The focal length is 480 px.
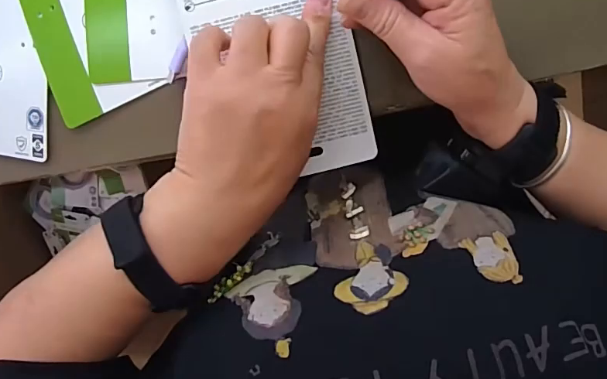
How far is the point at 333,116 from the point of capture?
0.970 feet

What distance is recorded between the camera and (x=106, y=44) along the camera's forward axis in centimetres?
28.6

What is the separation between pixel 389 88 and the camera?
0.30 meters

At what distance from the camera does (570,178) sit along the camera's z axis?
0.27 meters

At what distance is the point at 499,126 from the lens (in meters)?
0.25

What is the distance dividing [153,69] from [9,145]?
0.446 feet

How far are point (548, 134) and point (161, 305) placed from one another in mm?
244

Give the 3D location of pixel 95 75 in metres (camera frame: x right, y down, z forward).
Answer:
(-0.142, -0.072, 0.294)

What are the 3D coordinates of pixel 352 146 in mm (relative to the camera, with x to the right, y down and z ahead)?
(31, -27, 302)

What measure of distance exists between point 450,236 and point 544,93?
0.10m

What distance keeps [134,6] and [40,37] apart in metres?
0.08

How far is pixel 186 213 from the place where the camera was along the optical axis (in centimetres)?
23.5

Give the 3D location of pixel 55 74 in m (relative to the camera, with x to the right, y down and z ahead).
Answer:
(-0.174, -0.073, 0.292)

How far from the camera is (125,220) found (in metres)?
0.24

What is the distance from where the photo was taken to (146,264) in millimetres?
238

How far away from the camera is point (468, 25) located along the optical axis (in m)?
0.22

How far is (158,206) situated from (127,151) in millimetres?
94
